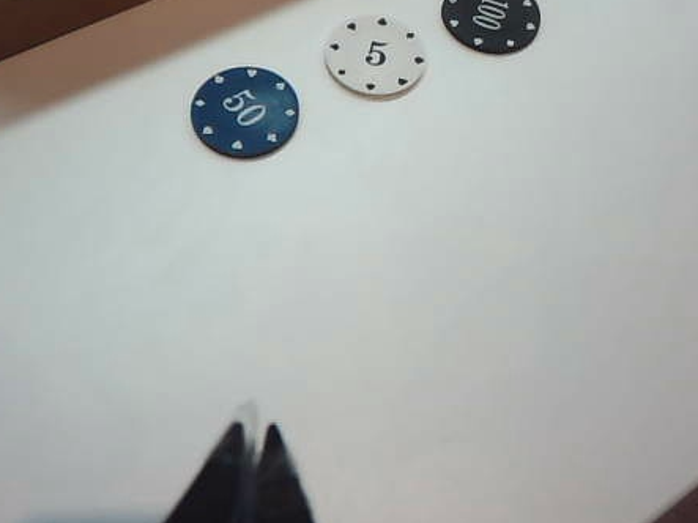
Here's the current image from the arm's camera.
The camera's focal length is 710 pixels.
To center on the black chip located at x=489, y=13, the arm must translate right.
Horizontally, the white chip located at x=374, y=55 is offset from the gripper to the right.
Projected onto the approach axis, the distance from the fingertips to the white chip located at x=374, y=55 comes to 0.190 metres.
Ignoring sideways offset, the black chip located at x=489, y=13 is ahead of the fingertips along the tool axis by 0.212 metres.
